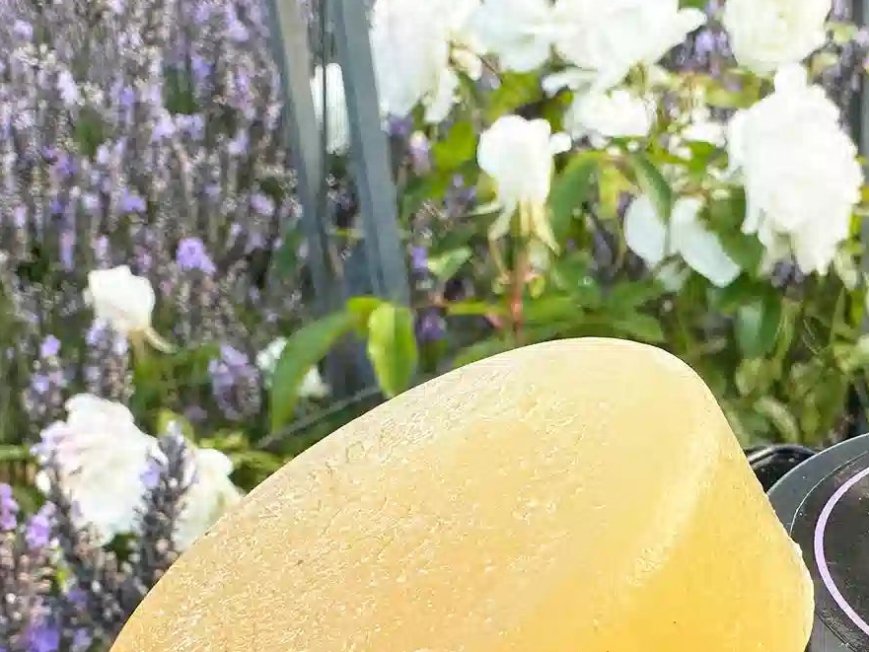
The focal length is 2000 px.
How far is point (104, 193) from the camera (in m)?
1.093
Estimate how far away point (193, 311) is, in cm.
107.4
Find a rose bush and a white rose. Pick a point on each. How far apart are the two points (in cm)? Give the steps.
Rose bush: at (695, 205), depth ≈ 94.7 cm
White rose: at (796, 172), depth ≈ 90.3 cm
Difference across the image ≈ 4.7 cm
Depth difference = 94.7 - 90.3 = 4.4 cm
Total distance = sqrt(difference across the image^2 + depth difference^2) = sqrt(4.7^2 + 4.4^2) = 6.4 cm
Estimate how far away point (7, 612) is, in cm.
91.8
